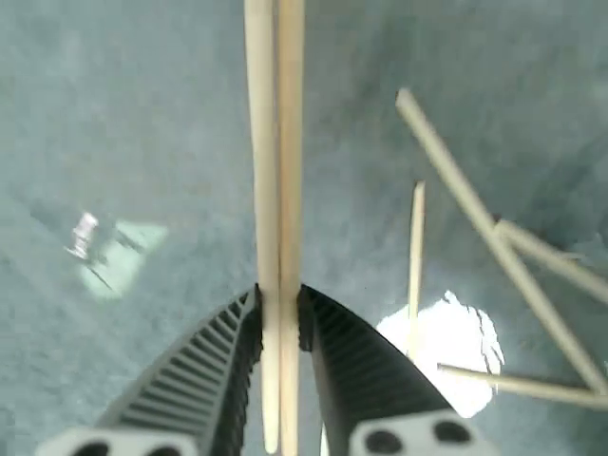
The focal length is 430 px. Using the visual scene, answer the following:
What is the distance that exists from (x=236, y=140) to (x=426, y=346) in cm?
16.5

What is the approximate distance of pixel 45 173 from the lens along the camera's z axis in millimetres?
286

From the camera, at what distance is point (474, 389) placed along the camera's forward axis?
0.251m

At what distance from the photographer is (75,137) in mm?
275

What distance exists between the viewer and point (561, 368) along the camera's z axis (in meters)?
0.238

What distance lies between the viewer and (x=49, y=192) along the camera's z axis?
0.946 feet

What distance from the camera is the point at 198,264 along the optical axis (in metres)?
0.275

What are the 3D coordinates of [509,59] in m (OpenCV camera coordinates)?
(0.102, -0.083, 0.212)

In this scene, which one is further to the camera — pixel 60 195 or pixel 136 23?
pixel 60 195

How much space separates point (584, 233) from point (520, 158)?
2.02 inches

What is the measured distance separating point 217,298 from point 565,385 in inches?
8.26

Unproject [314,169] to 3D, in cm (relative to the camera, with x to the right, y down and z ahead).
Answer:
(0.7, -3.3, 24.6)

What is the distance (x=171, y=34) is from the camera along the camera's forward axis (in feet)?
0.805

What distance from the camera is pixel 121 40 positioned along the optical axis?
253mm

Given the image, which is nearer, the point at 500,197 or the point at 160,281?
the point at 500,197

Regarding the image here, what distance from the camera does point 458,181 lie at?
0.230 m

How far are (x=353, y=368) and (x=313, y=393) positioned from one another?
19.4cm

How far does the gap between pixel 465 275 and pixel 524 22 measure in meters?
0.131

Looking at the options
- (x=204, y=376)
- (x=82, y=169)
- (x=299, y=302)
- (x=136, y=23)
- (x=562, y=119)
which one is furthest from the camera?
(x=82, y=169)

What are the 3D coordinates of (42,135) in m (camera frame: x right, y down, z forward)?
(-0.169, -0.060, 0.280)

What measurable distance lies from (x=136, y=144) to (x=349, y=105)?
0.437 ft

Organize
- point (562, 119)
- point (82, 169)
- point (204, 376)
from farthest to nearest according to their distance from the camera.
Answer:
1. point (82, 169)
2. point (562, 119)
3. point (204, 376)

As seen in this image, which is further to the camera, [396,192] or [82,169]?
[82,169]
